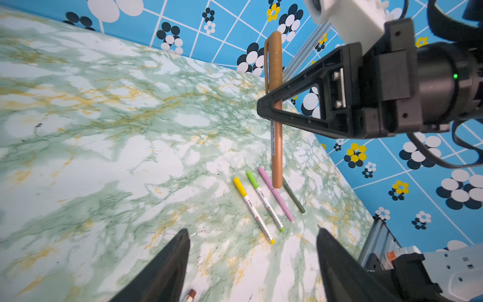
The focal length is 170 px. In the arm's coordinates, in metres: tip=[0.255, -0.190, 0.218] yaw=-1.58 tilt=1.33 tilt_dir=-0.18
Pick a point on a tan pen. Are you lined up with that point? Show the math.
Tan pen: pixel (274, 41)
Going straight down, the gripper lands at: (159, 291)
Offset right in the picture ≈ -0.012 m (as if seen from straight overhead; perspective puts the point's pixel right of the landing spot)
Offset up in the picture ≈ 0.136 m
Picture right, in the arm's axes = (cos(yaw), sin(yaw)) = (cos(-1.58), sin(-1.58)) = (-0.009, -1.000)
Picture up, in the arm's axes = (-sin(yaw), cos(yaw)) = (1.000, -0.009)
Move = offset right · picture right + offset up · picture up = -0.012 · (-0.009, -1.000) + 0.136 · (1.000, -0.009) = (0.136, 0.011) m
Goal = tip + move = (0.255, -0.190) + (0.136, 0.011) = (0.391, -0.179) m
Length of the move = √(0.136² + 0.011²) = 0.136 m
Lined up (within 0.02 m)? 0.136 ≥ 0.02, so no
